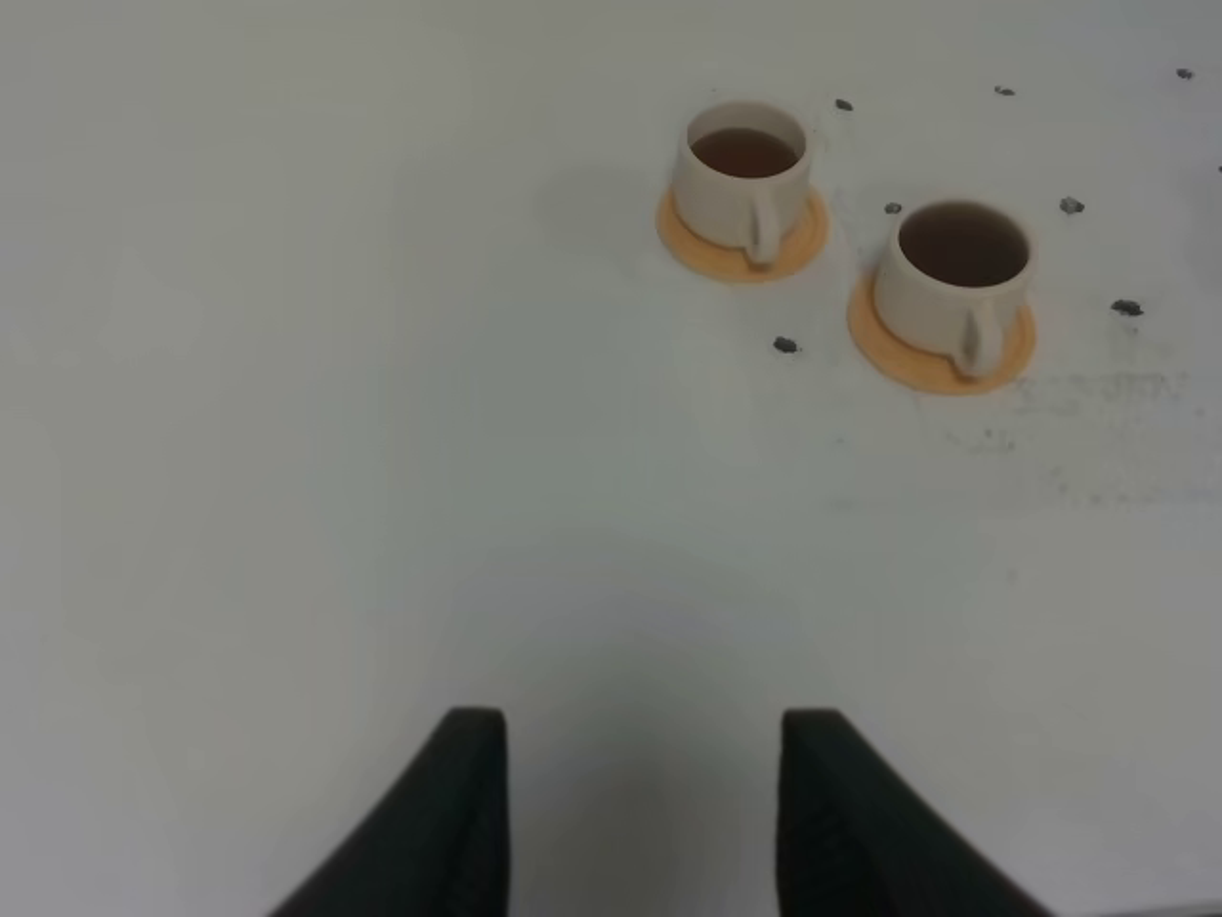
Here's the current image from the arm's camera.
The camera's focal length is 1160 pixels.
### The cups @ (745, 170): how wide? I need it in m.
The real width of the cups @ (745, 170) is roughly 0.059 meters.

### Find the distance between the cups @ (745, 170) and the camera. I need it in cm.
The cups @ (745, 170) has a depth from the camera of 52.1 centimeters.

